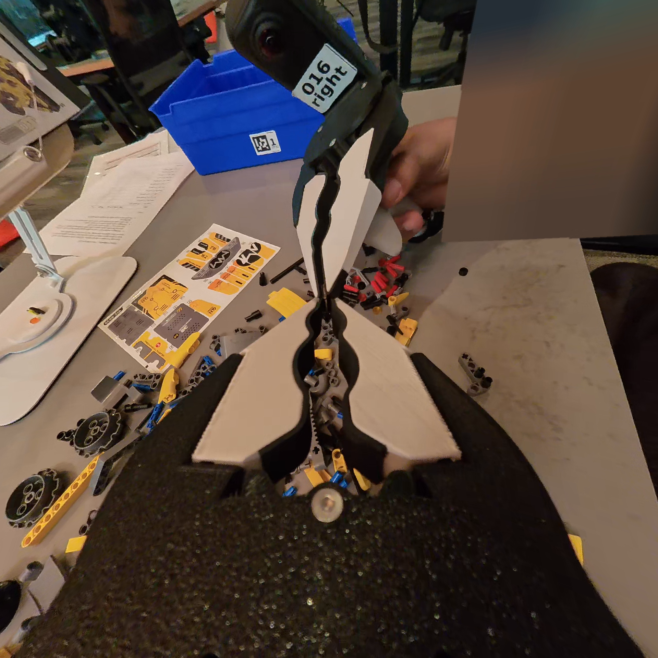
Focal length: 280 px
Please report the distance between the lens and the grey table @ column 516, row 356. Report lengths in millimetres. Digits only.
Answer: 210
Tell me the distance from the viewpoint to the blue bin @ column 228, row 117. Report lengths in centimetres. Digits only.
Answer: 38.9
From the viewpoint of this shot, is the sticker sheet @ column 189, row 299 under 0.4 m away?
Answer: yes
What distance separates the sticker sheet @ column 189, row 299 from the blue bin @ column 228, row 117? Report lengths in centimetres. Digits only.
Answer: 27.4
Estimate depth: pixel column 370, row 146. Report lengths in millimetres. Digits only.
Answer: 156
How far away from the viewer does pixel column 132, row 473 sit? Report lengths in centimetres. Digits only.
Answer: 6.0
